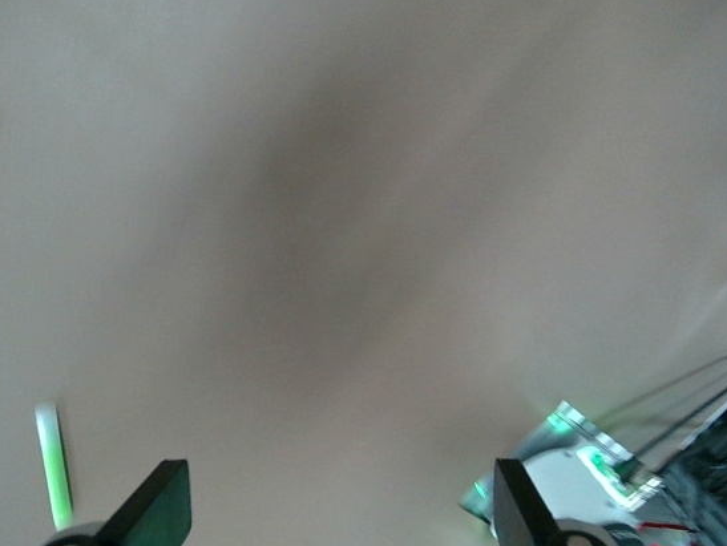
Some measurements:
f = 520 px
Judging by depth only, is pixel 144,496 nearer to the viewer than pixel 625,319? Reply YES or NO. YES
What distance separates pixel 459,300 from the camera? 532 mm
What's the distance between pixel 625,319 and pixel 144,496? 605 mm
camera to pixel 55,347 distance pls 442 mm
